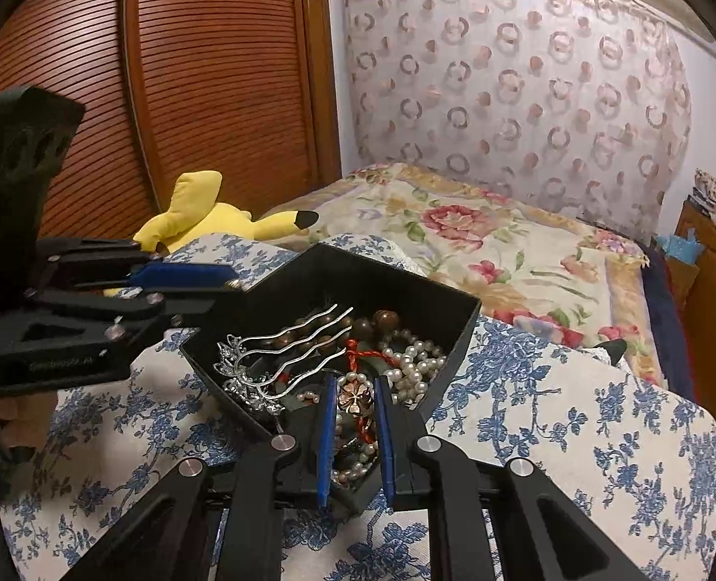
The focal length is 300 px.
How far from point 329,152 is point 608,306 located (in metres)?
1.44

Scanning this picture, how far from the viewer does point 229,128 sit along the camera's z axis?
2.732 feet

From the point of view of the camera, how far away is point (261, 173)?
103.1cm

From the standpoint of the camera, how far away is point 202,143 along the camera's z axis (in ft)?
2.52

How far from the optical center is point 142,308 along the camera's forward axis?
0.303 feet

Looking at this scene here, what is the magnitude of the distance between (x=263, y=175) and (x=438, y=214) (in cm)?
65.8

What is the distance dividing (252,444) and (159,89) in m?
0.92

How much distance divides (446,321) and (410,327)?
2.9 centimetres

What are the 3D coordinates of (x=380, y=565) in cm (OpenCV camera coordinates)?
(1.2, 13.4, 10.1)

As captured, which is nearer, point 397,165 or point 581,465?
point 581,465

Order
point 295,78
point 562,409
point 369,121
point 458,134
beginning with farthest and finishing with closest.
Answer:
point 369,121 → point 458,134 → point 295,78 → point 562,409

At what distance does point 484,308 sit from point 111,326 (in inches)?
25.14

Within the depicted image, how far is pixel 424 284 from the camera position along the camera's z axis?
18.2 centimetres

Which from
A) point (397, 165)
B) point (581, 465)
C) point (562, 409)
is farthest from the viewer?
point (397, 165)

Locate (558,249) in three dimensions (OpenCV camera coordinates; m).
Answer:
(0.664, -0.147, 0.841)

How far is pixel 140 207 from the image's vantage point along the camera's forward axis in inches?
27.31

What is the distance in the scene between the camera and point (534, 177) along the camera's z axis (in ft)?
5.13

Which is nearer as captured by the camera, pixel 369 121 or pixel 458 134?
pixel 458 134

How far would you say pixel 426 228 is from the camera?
0.94m

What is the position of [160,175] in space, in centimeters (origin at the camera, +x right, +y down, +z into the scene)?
(-55.9, -34.0, 68.6)

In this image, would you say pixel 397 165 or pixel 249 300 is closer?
pixel 249 300

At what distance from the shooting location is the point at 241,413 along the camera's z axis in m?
0.12
